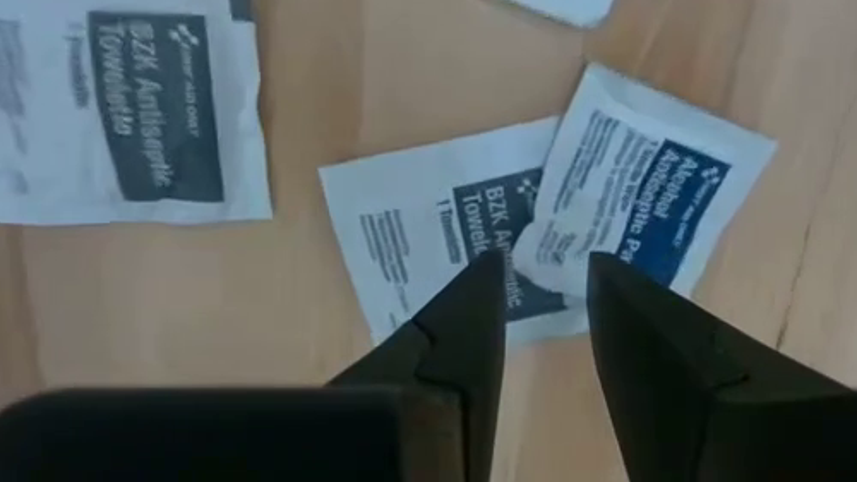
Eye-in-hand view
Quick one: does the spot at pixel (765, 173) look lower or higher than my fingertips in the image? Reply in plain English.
In the image, the spot at pixel (765, 173) appears higher than the fingertips.
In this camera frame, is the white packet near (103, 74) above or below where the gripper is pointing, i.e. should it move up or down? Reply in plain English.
Nudge it up.
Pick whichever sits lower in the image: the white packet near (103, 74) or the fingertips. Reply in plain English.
In the image, the fingertips appear lower than the white packet near (103, 74).
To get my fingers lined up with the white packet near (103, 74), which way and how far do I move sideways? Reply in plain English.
That's 8 cm to the left.
